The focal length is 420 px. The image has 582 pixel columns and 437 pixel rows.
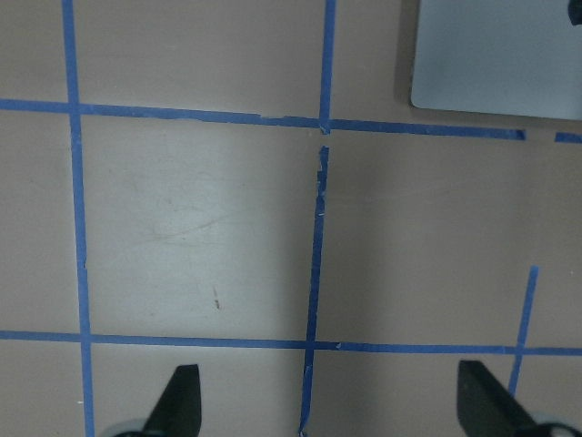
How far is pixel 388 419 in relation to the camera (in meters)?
0.484

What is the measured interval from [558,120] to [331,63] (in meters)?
0.234

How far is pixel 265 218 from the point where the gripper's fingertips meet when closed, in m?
0.268

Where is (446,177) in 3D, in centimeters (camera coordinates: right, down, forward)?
(15.3, -4.0, 42.3)

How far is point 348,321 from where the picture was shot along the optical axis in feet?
1.483

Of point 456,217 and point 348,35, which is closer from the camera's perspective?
point 348,35

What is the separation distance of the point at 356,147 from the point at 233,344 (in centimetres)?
24.2

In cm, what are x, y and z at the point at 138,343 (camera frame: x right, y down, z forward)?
(-16.4, 13.2, 44.1)

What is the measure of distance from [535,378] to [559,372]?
3.0 cm

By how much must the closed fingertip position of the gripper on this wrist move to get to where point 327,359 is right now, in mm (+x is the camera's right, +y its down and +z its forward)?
(24, 96, 300)

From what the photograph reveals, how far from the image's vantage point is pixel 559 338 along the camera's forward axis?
478 mm

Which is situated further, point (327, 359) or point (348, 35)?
point (327, 359)

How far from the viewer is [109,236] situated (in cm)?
41.2

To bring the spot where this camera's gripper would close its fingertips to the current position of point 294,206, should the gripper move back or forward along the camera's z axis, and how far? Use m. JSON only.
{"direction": "forward", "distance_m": 0.258}

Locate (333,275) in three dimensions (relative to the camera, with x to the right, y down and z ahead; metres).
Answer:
(0.040, 0.060, 0.438)

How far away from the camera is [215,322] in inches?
17.35

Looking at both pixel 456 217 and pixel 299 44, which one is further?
pixel 456 217

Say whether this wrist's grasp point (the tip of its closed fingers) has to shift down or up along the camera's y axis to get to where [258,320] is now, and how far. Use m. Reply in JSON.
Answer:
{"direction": "down", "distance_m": 0.049}

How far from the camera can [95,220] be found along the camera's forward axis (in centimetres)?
40.7

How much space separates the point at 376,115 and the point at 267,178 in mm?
121

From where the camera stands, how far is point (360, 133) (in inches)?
16.01

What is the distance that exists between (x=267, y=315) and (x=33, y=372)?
25.4 cm

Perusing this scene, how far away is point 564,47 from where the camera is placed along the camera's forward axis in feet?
1.300

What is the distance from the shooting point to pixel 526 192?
433 mm

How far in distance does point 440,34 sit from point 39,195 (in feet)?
1.333
